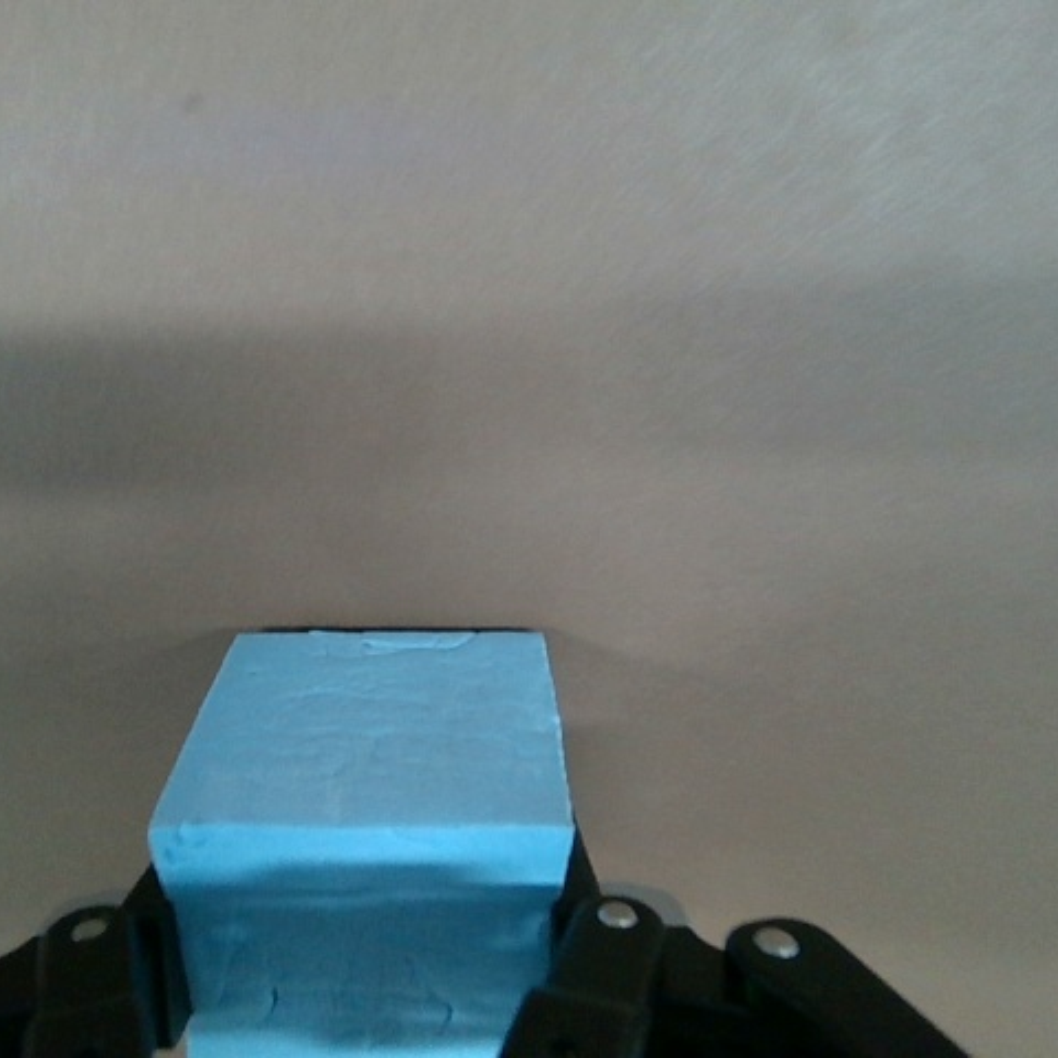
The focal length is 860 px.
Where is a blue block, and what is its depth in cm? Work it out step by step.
Pixel: (360, 836)
Endpoints: (150, 845), (569, 845)
Size in the image = 569 - 150 = 419 px
Physical size ≈ 5.7 cm
Depth = focal length * physical size / size in the image = 860 * 5.7 / 419 = 11.7 cm
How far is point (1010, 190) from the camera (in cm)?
13.5
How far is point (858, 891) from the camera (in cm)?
17.9
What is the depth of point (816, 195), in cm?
13.7
